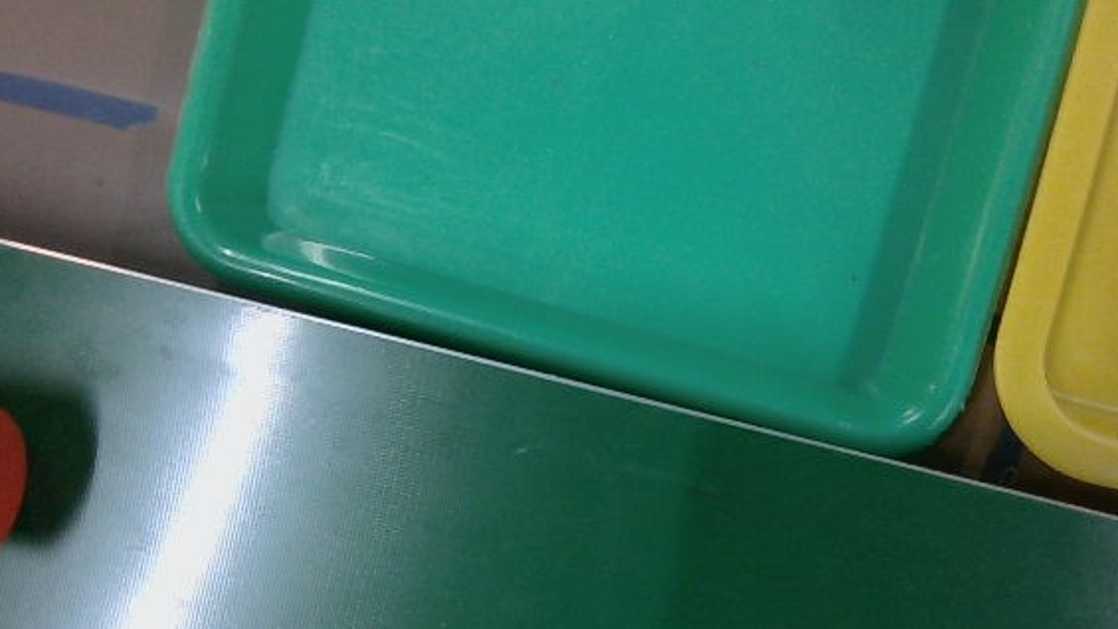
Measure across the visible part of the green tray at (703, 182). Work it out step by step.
Actual size ≈ 25.0 cm
Opposite edges: (208, 18), (1020, 213)
Size in the image = √((1020 - 208)² + (213 - 18)²) = 835 px
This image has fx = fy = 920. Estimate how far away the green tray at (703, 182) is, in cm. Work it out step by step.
Depth = focal length · actual size / size in the image = 920 · 25.0 / 835 = 27.5 cm
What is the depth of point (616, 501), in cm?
23.8
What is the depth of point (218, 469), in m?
0.242
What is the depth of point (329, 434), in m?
0.239
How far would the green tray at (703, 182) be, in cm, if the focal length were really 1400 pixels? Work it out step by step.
Depth = focal length · actual size / size in the image = 1400 · 25.0 / 835 = 41.9 cm
